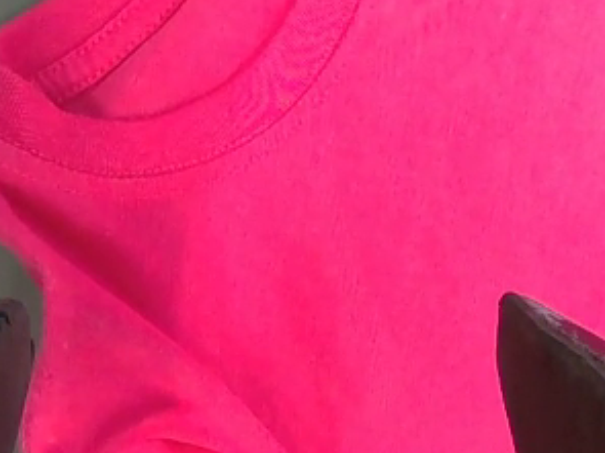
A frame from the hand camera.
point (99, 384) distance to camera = 8.6 in
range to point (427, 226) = 10.4 in
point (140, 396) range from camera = 8.8 in
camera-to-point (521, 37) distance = 11.0 in
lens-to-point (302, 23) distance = 9.9 in
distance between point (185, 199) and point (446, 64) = 3.9 in
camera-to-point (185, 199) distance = 9.3 in
